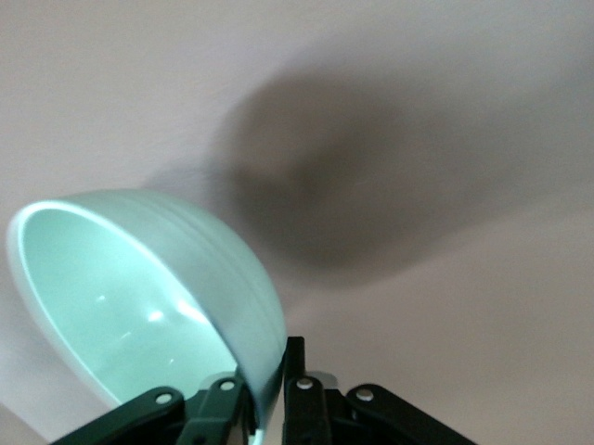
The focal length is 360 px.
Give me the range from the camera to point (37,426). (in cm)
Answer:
47 cm
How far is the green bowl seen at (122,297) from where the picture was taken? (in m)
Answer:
0.19 m
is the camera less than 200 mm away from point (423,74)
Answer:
Yes
